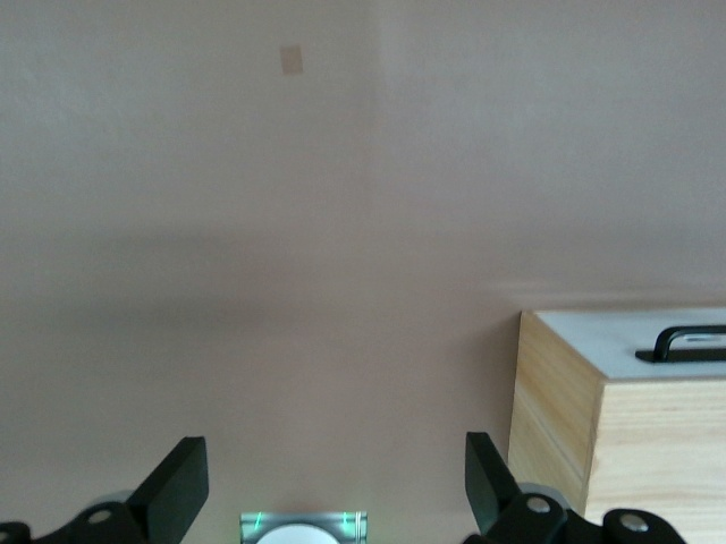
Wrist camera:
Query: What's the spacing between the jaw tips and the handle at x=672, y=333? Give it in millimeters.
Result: About 448 mm straight-line.
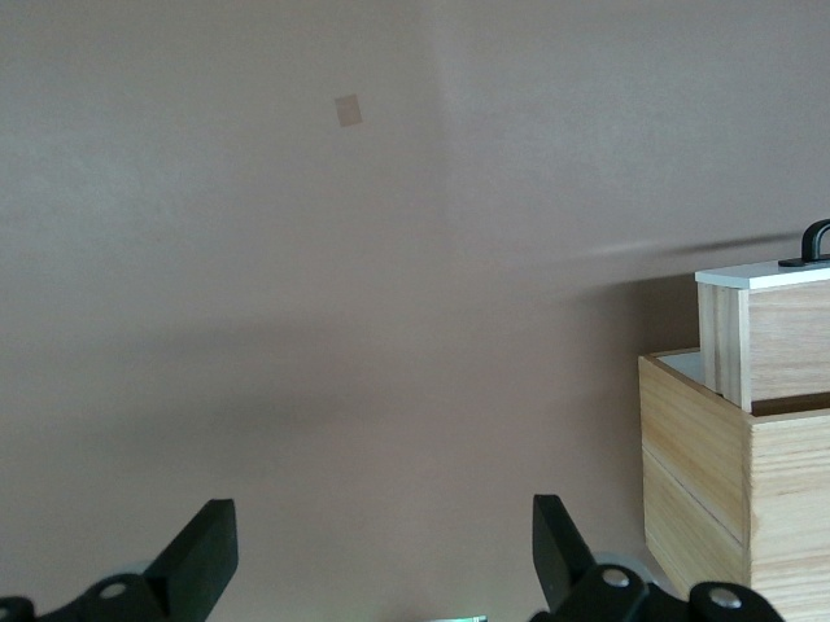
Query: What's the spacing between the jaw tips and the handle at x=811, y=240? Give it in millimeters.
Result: About 429 mm straight-line.
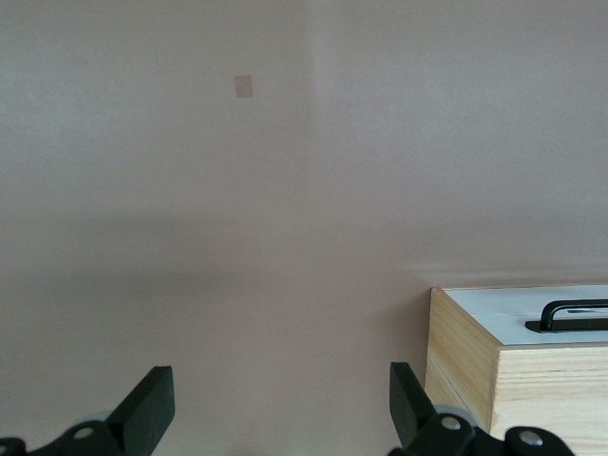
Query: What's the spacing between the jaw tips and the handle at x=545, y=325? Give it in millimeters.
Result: About 431 mm straight-line.
